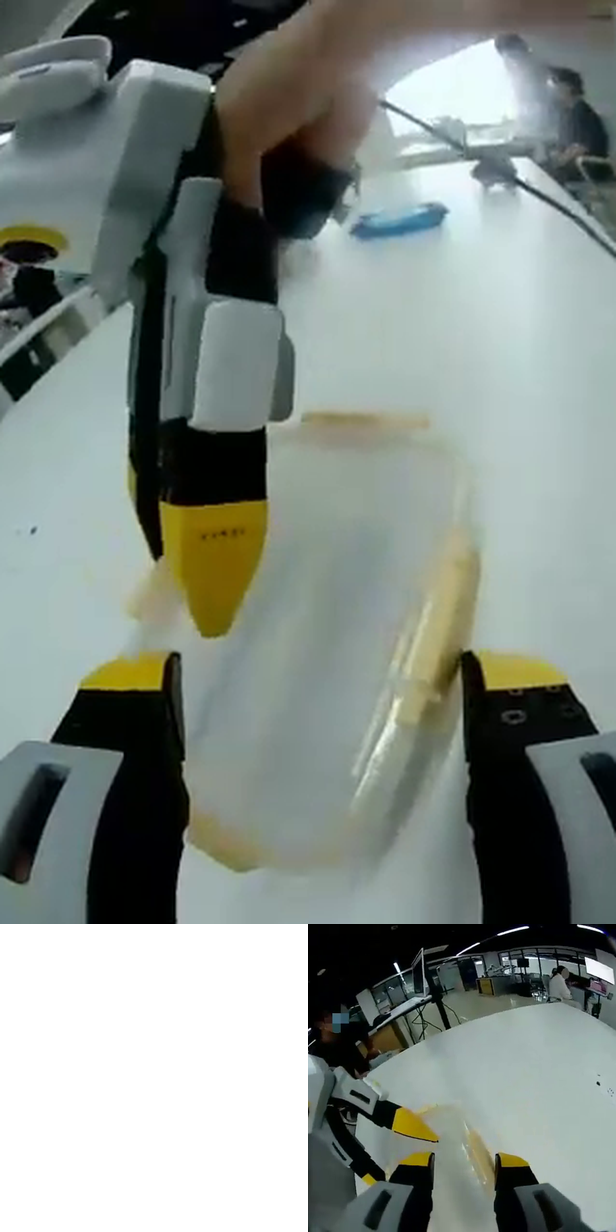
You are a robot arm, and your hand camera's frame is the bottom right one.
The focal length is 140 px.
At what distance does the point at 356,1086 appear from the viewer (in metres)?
0.101

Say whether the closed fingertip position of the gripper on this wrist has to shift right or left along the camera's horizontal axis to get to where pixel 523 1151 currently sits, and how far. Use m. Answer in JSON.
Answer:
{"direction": "right", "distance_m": 0.077}

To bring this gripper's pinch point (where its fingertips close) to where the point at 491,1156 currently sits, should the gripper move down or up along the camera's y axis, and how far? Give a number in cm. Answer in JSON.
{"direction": "down", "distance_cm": 4.6}

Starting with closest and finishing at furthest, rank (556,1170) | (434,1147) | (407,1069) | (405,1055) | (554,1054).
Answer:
(556,1170) < (434,1147) < (554,1054) < (407,1069) < (405,1055)

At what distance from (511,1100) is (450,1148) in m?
0.130

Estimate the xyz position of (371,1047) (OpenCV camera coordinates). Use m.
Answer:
(-0.733, -0.261, 0.897)

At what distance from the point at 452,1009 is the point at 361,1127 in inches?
135.69

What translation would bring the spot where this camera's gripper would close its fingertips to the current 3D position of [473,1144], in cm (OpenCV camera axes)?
(0.6, 3.5, 6.1)

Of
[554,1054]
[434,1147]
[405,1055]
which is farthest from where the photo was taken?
[405,1055]

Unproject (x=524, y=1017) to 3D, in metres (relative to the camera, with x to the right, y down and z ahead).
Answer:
(0.256, -0.256, 0.477)

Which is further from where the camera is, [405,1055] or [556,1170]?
[405,1055]

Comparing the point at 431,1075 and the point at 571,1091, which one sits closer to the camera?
the point at 571,1091

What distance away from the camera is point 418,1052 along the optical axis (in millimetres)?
438

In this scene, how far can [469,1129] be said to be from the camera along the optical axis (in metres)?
0.205

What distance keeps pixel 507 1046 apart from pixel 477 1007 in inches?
118.46

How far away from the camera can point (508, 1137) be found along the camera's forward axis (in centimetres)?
17.9

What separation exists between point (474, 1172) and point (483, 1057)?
254 mm

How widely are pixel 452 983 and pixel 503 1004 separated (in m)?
3.148

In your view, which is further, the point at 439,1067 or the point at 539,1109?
the point at 439,1067

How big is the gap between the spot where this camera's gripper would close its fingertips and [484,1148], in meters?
0.068

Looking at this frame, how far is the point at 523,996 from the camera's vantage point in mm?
3170

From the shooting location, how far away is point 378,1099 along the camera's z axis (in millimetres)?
107

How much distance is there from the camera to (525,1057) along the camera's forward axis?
29.7 cm

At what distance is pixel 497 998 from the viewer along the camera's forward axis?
325.1cm

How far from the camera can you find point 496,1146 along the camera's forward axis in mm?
173

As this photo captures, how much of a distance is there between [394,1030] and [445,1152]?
72.42 inches

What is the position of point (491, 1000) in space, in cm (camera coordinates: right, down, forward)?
(77.6, -210.4, 316.0)
